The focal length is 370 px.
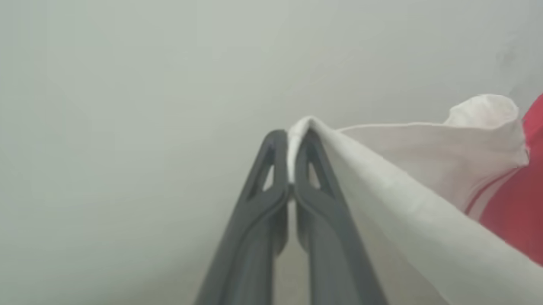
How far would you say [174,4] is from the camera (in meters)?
0.56

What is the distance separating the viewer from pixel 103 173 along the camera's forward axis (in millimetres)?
618

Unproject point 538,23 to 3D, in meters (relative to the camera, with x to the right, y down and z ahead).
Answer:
(0.583, -0.278, 0.724)

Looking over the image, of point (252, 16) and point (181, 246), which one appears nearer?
point (252, 16)

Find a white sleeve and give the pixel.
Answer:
[431, 186]

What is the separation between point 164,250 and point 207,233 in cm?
7.7

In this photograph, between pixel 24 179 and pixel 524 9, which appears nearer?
pixel 24 179

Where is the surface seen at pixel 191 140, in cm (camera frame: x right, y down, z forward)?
(-13.0, -2.2, 63.2)

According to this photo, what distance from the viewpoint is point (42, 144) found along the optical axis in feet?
1.92

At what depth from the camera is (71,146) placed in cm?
59.4

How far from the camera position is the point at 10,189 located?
596 mm

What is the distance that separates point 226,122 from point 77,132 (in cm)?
22.3

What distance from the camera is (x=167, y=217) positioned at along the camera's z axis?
666mm

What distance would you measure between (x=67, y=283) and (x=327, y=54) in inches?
22.97

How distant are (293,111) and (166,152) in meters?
0.22

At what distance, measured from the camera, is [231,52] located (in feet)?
1.97

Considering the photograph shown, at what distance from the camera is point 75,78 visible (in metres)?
0.56
